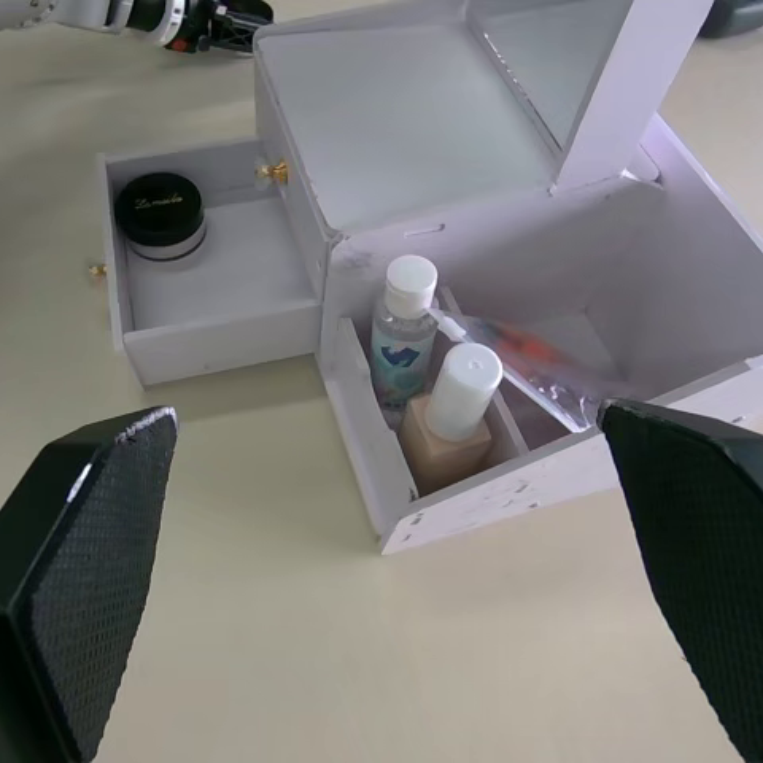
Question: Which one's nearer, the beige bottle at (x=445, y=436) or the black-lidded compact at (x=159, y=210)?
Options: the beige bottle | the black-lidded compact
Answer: the beige bottle

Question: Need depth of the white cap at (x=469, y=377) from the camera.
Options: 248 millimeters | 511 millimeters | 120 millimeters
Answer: 248 millimeters

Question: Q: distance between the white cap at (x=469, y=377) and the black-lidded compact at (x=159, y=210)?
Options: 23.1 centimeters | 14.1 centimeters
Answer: 23.1 centimeters

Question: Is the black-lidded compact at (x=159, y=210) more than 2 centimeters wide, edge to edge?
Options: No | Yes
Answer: Yes

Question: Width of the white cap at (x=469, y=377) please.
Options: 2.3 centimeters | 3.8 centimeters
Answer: 2.3 centimeters

